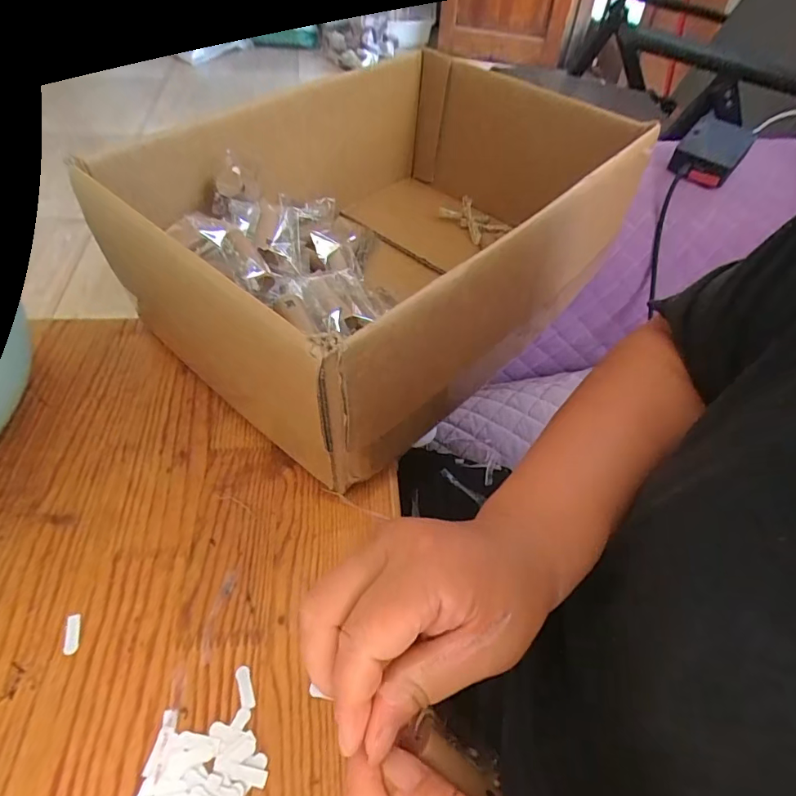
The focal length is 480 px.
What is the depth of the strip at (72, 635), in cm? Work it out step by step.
Edges: (74, 614), (69, 656)
Physical size: about 2.5 cm
Size in pixels = sqrt((74 - 69)^2 + (656 - 614)^2) = 42 px
Distance = focal length * physical size / size in pixels = 480 * 2.5 / 42 = 28.6 cm
